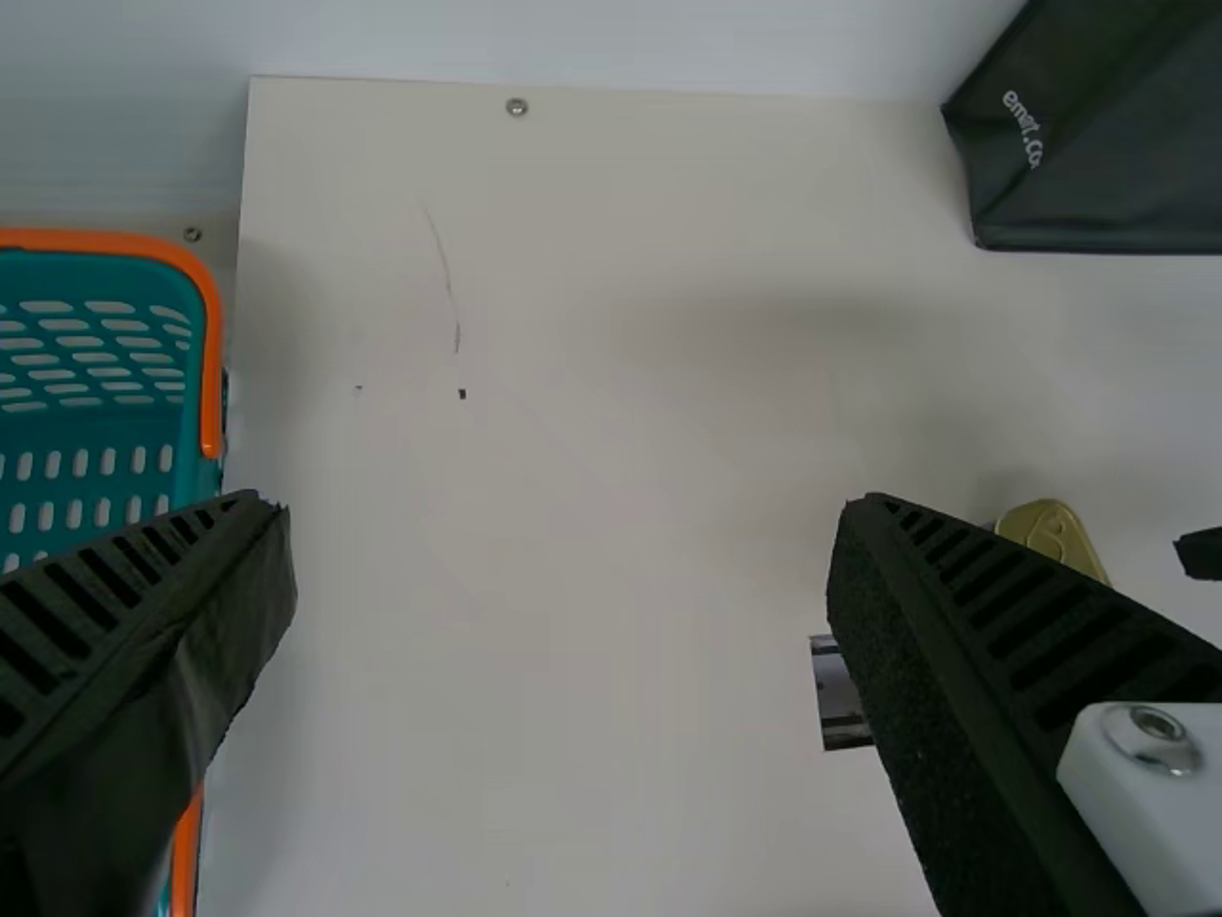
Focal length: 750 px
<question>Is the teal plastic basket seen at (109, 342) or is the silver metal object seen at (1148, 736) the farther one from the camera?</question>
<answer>the teal plastic basket</answer>
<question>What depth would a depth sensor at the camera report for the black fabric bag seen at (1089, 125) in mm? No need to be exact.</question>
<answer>435 mm</answer>
